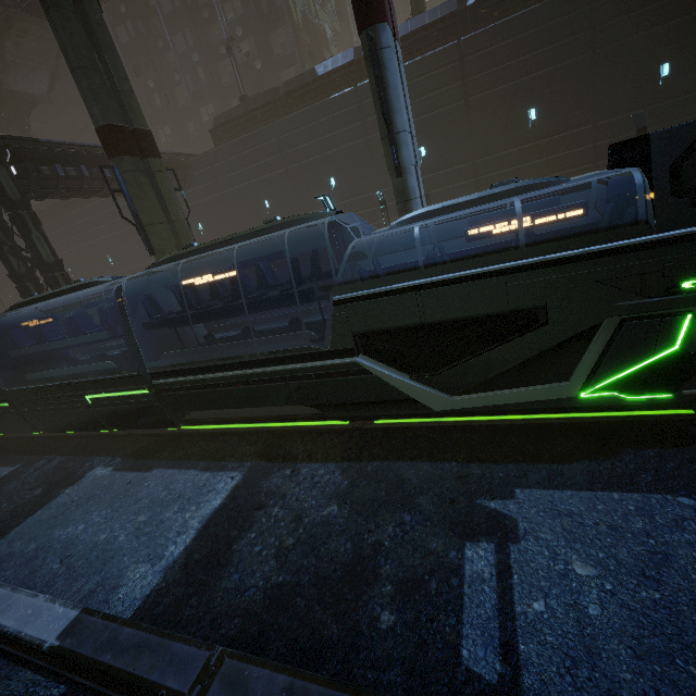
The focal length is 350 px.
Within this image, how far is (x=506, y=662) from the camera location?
4559 mm

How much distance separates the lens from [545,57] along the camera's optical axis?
17.8m

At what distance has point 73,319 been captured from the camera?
11.9 metres

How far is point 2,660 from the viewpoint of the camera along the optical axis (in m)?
6.43

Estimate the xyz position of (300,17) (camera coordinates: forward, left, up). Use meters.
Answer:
(31.70, 4.31, 30.07)

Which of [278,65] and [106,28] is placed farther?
[278,65]

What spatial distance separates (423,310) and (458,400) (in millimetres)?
2194

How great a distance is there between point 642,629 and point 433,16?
2619 cm

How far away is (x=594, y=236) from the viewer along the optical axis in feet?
18.5

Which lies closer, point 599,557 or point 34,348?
point 599,557

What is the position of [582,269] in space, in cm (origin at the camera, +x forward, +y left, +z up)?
(585, -394, 132)

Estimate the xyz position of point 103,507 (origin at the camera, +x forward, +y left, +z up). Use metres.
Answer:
(10.20, 7.16, -4.67)

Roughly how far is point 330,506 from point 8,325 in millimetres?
15261

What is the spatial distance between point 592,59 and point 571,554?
2289 centimetres

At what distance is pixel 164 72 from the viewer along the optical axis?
3553cm

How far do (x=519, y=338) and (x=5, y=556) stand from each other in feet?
45.7

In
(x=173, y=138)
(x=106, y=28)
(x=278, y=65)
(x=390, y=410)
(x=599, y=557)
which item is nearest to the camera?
(x=599, y=557)

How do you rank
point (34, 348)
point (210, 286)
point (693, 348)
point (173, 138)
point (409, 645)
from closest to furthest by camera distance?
1. point (409, 645)
2. point (693, 348)
3. point (210, 286)
4. point (34, 348)
5. point (173, 138)

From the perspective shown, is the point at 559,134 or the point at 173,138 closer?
the point at 559,134

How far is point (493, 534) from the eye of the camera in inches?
246

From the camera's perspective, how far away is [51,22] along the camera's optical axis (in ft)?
39.0

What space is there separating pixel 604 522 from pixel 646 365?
9.60 ft

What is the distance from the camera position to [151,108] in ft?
118
